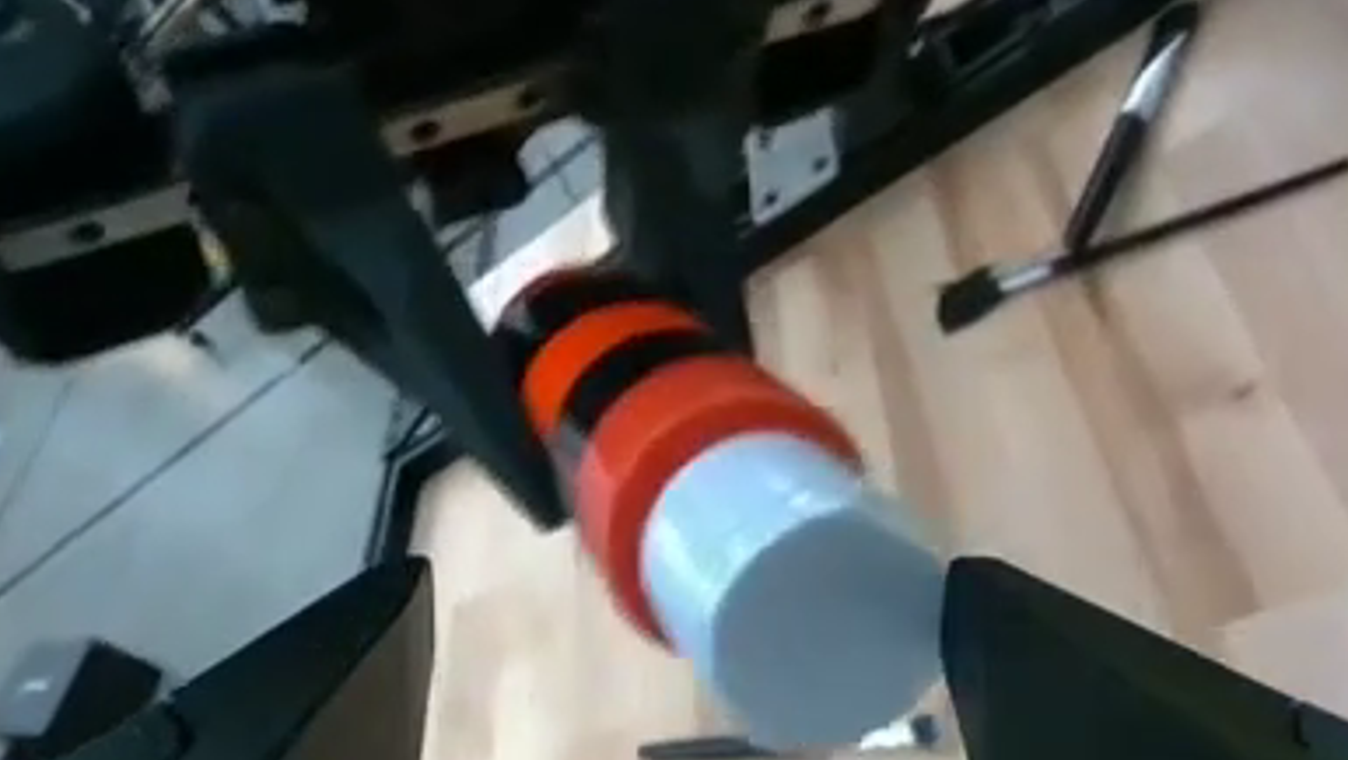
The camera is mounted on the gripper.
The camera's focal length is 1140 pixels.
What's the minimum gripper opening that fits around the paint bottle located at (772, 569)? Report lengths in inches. 1.2
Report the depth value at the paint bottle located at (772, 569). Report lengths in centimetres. 10.2
